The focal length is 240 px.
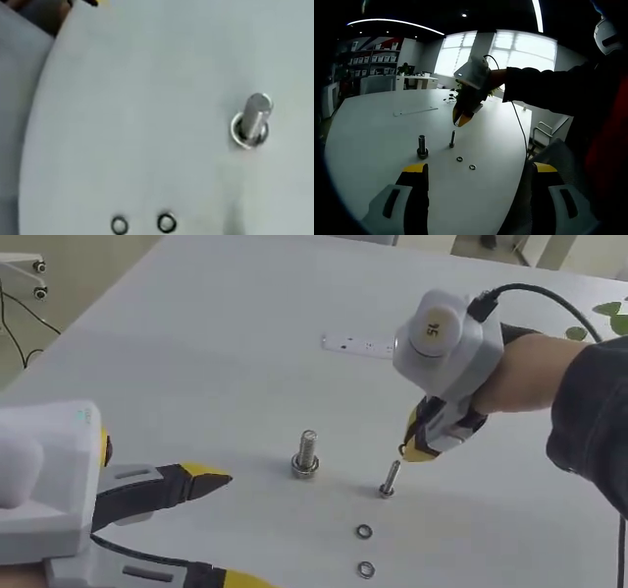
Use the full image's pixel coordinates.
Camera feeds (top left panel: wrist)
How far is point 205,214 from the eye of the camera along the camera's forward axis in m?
0.19

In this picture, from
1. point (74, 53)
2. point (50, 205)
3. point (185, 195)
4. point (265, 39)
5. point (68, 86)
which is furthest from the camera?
point (74, 53)

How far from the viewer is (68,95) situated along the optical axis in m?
0.28

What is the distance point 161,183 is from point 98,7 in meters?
0.31

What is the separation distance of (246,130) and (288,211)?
8.5 centimetres

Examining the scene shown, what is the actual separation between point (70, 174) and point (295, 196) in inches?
9.03

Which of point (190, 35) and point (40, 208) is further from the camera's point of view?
point (190, 35)

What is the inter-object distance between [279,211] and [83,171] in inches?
7.76

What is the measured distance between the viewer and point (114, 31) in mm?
316

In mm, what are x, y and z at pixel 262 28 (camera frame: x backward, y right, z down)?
(-270, 124, -122)

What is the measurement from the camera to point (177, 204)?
19.9cm

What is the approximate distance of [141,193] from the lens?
0.21 meters

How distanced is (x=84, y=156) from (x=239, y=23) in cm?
24.2

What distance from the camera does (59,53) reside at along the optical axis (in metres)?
0.33

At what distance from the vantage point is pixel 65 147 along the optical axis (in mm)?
254

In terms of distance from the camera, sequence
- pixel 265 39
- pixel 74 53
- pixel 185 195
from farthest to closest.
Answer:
pixel 74 53
pixel 265 39
pixel 185 195

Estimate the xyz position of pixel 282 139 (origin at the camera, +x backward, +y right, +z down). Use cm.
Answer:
(-20.2, 11.9, 1.8)

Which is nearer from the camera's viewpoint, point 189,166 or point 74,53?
point 189,166

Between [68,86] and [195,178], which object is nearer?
[195,178]

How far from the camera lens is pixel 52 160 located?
9.93 inches

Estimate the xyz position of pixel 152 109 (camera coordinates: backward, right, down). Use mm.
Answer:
(-246, -5, -9)

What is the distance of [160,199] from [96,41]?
0.23 m

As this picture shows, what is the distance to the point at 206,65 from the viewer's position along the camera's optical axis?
256mm
